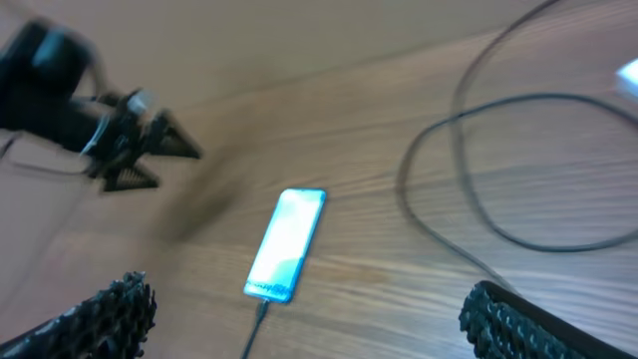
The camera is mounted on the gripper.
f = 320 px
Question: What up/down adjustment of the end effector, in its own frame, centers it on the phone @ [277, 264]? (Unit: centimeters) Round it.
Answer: down: 21 cm

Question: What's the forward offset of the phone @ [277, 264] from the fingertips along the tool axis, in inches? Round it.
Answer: 10 in

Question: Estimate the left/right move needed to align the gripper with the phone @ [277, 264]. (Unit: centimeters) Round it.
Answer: left: 5 cm

